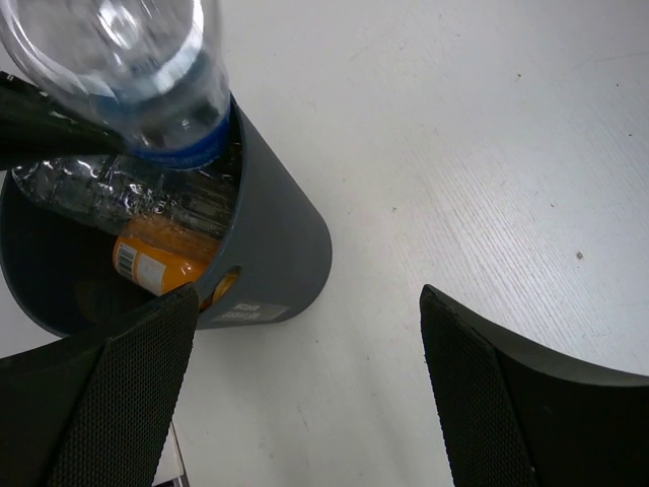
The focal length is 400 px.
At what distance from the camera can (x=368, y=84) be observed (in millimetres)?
486

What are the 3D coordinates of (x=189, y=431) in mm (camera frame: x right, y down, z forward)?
(-159, 213, 461)

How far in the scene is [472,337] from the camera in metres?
0.095

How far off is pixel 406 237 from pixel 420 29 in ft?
0.856

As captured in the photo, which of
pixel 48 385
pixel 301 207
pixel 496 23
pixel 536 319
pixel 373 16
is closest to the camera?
pixel 48 385

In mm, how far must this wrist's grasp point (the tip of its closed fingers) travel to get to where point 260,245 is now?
113

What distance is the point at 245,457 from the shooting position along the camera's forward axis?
0.436 meters

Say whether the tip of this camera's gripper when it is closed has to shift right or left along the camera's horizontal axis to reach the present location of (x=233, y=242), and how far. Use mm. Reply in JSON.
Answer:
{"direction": "left", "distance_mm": 45}

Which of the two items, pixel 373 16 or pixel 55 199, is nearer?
pixel 55 199

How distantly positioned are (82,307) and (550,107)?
480mm

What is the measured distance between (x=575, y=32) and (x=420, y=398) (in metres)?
0.425

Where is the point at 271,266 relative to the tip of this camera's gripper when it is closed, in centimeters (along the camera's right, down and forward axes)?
(-3.2, -0.4, 13.7)

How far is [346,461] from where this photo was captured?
0.406 metres

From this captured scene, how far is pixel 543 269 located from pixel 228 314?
305 millimetres

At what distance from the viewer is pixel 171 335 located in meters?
0.124

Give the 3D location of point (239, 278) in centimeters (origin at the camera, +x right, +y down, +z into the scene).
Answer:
(-5.4, 1.8, 25.2)

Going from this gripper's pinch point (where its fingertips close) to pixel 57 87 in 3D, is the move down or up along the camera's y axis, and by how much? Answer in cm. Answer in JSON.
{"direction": "up", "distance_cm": 8.1}

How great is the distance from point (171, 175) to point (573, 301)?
373 millimetres

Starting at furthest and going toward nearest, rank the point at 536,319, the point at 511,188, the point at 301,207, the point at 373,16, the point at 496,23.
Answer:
the point at 373,16, the point at 496,23, the point at 511,188, the point at 536,319, the point at 301,207

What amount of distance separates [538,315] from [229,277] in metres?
0.301

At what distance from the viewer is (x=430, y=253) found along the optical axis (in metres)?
0.424

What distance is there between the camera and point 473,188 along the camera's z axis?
16.75 inches

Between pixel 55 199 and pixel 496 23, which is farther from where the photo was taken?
pixel 496 23

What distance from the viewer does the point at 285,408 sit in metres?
0.434

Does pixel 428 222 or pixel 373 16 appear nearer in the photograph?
pixel 428 222

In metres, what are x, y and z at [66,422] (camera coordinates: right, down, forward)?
(-0.049, 0.032, 0.074)

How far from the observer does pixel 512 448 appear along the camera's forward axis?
0.075m
